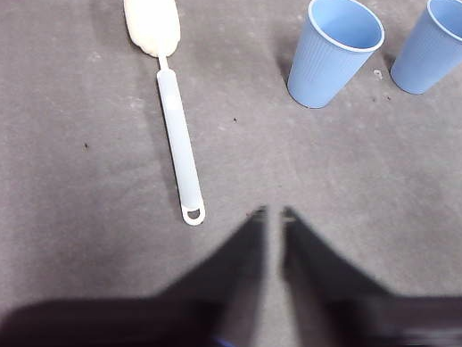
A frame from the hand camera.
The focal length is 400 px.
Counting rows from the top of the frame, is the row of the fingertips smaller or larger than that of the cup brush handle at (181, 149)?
larger

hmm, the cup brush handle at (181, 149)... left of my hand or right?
left

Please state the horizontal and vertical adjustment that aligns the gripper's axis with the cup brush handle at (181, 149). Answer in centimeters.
8.4 left; 6.6 down

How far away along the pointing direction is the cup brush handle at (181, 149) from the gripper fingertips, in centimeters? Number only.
22.5

